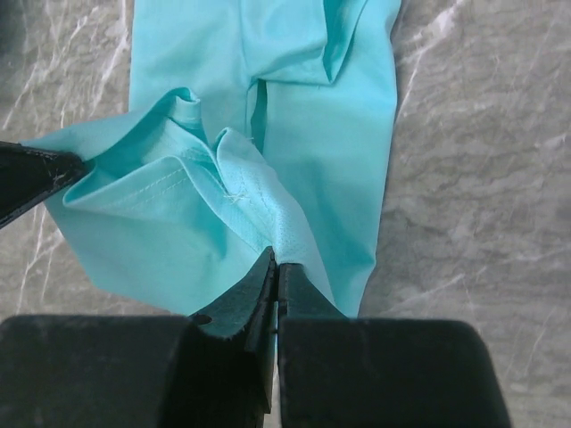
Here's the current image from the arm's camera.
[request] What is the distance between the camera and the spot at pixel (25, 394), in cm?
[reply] Its depth is about 3.0 cm.
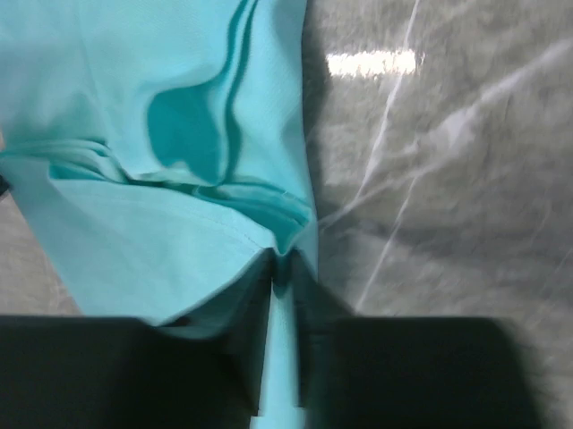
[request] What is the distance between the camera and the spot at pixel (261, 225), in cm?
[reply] Its depth is about 16.7 cm.
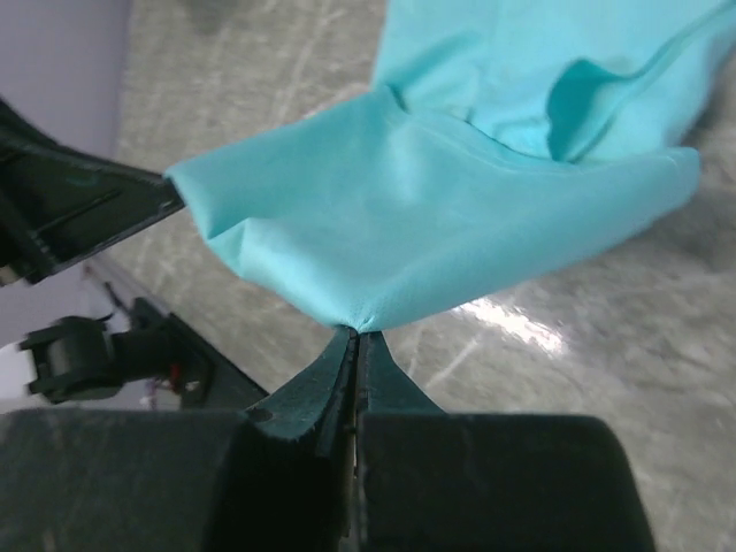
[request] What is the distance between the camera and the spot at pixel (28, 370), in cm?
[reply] Its depth is about 45.2 cm.
